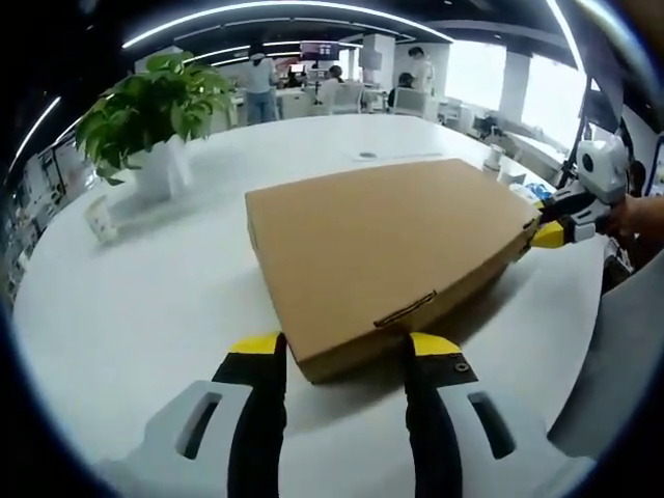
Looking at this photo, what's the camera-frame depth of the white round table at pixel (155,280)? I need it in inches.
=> It's about 8.2 in away.
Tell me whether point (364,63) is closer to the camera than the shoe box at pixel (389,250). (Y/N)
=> N
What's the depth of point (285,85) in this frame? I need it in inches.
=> 161.3 in or so.
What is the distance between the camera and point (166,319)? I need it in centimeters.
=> About 17.3 cm.
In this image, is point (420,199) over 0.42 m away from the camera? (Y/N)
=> N
